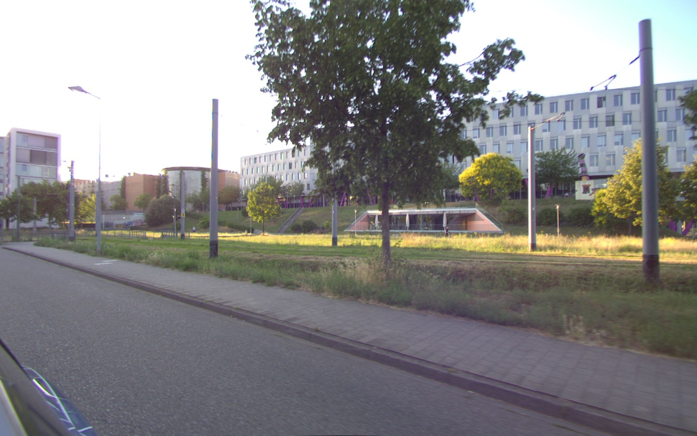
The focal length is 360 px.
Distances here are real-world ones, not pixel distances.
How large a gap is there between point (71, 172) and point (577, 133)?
3214 inches

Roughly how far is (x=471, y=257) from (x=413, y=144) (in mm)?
8899

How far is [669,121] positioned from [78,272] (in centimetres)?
8956

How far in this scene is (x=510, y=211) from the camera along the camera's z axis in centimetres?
5583

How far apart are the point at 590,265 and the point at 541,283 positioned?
2.69 m

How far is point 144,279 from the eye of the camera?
9.87 metres

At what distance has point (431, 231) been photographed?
198 ft

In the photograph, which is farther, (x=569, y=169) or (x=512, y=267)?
(x=569, y=169)

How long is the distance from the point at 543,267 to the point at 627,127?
256 ft

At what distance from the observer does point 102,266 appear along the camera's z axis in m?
13.1

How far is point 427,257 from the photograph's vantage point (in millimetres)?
14371

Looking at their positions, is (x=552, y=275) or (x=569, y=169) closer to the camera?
(x=552, y=275)

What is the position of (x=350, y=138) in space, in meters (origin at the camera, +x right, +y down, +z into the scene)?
(0.13, -1.36, 6.54)

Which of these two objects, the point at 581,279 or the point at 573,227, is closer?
the point at 581,279

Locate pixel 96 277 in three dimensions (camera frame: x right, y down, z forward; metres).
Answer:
(-7.55, 1.79, 11.10)

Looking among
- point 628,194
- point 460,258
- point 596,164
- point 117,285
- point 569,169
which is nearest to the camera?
point 117,285

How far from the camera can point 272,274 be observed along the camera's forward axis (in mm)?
9669

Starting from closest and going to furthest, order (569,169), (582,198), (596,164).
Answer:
1. (582,198)
2. (569,169)
3. (596,164)

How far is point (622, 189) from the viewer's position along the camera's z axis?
32.3 m

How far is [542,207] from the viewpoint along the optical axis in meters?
58.7

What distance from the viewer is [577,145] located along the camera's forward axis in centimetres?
7185

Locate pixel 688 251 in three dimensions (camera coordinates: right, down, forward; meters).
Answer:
(20.33, 1.99, 21.33)

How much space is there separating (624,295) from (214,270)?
9.99 meters
